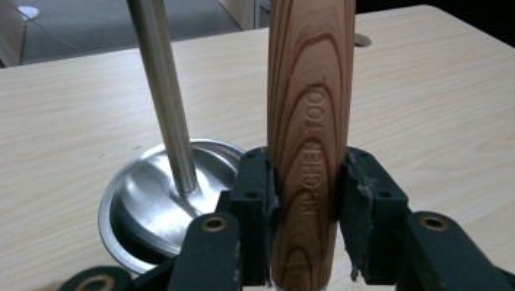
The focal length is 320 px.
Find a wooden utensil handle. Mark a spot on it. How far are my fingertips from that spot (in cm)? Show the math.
Where the fingertips would meet: pixel (305, 171), depth ≈ 11.4 cm
Wooden utensil handle: pixel (308, 122), depth ≈ 8.9 cm
Forward = object depth − fingertip depth = 8.9 − 11.4 = -2.5 cm
Right of the fingertips ≈ -0.1 cm
Down from the fingertips ≈ -1.6 cm
Total distance = √(forward² + right² + down²) = √((-2.5)² + (-0.1)² + (-1.6)²) = 3.0 cm
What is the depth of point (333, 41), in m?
0.084
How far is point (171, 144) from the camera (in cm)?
23.4
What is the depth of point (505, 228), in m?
0.295
